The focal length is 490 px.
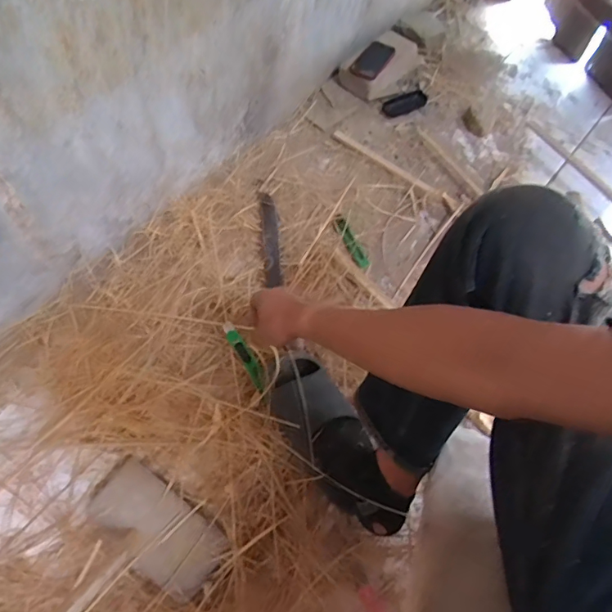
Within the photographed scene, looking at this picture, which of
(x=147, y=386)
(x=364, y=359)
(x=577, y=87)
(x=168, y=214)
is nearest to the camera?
(x=364, y=359)

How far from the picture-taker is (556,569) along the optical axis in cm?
46.4

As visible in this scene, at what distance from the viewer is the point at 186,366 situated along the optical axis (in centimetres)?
86.8

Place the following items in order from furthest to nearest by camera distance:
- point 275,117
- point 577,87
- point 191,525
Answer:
point 577,87
point 275,117
point 191,525

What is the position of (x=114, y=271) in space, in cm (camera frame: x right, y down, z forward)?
(-37.1, -6.8, 93.1)

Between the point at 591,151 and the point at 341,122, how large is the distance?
1.948 feet

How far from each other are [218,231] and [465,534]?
707 mm

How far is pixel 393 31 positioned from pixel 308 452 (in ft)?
3.605

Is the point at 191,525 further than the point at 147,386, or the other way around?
the point at 147,386

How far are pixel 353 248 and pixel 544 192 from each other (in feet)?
1.785

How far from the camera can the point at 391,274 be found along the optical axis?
1.006 metres

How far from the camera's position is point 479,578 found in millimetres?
560

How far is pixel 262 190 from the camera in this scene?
109.1cm

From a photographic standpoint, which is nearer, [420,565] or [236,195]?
[420,565]

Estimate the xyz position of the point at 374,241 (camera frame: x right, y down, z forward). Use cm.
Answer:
(14.2, -13.5, 102.4)

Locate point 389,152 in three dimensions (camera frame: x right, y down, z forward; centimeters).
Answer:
(19.7, -36.6, 116.1)

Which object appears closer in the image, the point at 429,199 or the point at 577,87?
the point at 429,199

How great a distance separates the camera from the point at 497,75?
130.9 cm

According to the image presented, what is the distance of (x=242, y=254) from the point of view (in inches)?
39.66

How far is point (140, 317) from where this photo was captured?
0.891 meters

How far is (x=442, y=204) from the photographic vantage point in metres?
1.081

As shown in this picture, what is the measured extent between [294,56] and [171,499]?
3.145 feet

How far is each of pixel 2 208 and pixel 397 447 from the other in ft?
2.275
